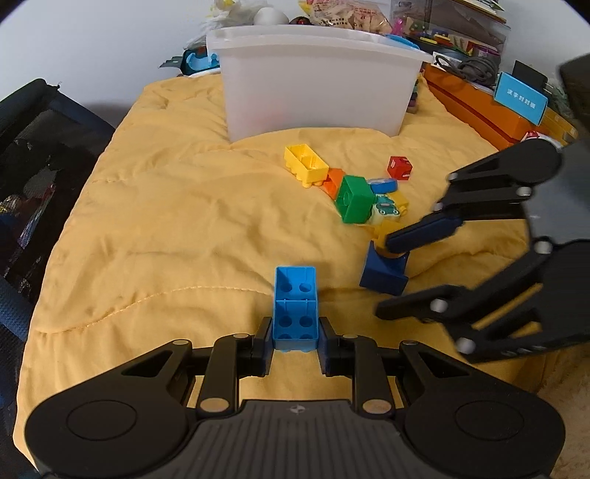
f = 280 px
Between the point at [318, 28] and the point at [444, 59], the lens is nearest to the point at [318, 28].
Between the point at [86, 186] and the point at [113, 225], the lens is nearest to the point at [113, 225].
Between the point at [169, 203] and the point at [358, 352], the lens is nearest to the point at [358, 352].
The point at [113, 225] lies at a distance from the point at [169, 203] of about 5.6 cm.
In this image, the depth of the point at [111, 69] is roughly 55.0 cm.
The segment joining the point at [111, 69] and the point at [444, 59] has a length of 90.9 cm.
